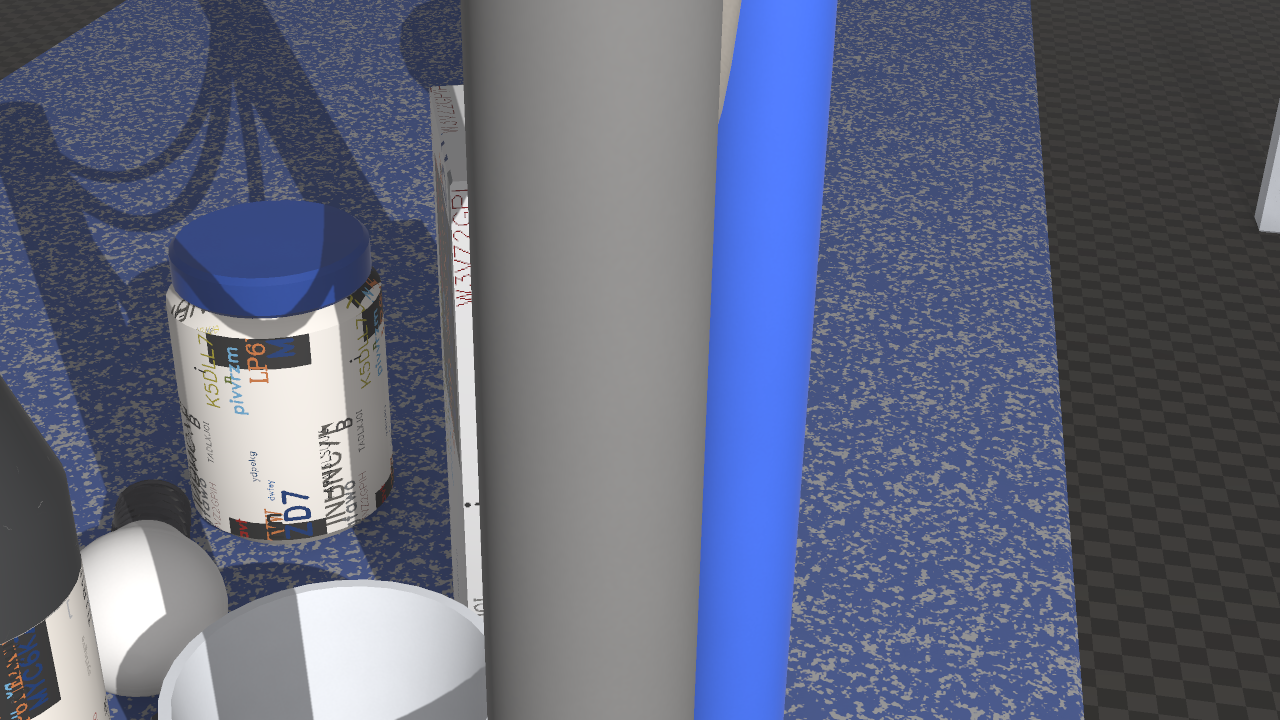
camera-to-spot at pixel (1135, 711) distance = 162.1 cm.
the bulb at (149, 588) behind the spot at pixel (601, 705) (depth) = 33.3 cm.
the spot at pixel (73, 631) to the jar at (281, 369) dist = 18.1 cm.
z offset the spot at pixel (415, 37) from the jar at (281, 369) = 55.1 cm.
